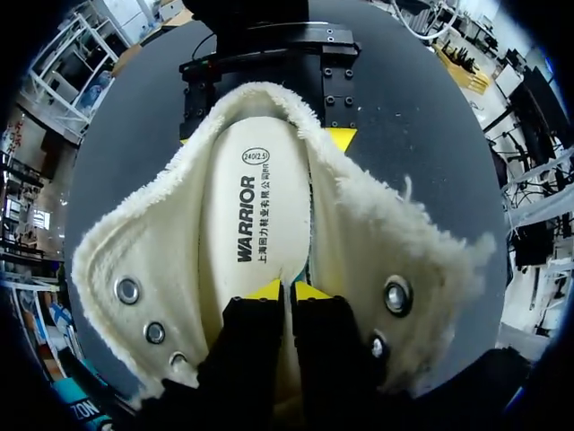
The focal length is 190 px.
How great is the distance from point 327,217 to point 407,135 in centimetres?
11.8

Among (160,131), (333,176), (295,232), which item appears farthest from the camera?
(160,131)

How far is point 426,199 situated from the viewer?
12.1 centimetres

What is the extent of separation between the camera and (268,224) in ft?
0.336

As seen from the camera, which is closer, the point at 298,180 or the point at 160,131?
the point at 298,180

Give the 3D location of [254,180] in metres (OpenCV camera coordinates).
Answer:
(-0.019, -0.017, 0.104)

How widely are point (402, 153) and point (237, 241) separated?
14.0cm

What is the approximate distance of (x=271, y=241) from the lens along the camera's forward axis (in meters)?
0.102

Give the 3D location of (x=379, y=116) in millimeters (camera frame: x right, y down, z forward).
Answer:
(80, -82, 138)

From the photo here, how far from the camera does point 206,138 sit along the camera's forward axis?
0.095 m

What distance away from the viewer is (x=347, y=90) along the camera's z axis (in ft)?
0.319

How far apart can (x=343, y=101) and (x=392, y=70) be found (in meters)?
0.139

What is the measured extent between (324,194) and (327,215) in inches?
0.39

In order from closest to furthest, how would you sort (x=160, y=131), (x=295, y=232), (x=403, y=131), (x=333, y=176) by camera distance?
(x=333, y=176) < (x=295, y=232) < (x=403, y=131) < (x=160, y=131)

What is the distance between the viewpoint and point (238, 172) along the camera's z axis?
0.104 m

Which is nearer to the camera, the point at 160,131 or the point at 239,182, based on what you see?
the point at 239,182

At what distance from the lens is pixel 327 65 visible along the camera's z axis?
93 millimetres

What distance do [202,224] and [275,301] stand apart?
0.192ft

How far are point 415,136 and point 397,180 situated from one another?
0.053 metres

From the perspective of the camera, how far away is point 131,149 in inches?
6.13

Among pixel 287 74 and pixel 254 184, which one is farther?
pixel 287 74

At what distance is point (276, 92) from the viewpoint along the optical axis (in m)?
0.095

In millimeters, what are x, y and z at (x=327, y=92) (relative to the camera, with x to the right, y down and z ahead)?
(24, -72, 98)
